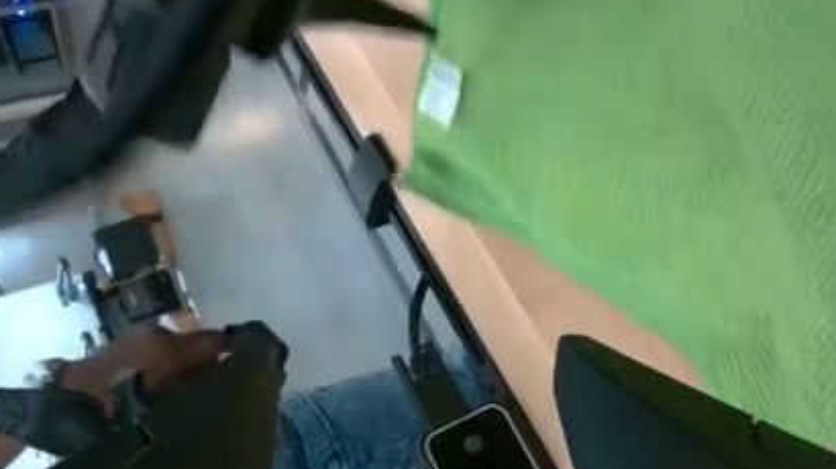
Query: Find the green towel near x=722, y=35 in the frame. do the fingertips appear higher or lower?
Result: The fingertips are lower in the frame.
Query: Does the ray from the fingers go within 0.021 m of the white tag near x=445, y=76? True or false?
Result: False
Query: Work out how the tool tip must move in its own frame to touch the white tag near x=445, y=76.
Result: Move 2.7 cm to the right, 2.9 cm up and 17.4 cm forward.
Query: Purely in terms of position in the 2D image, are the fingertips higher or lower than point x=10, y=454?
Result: In the 2D image, the fingertips appear higher than point x=10, y=454.
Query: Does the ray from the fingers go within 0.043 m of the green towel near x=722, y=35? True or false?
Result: False
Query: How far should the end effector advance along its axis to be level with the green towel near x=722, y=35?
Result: Looks like 8.3 cm.
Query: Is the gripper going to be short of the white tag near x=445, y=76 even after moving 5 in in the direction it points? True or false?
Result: True
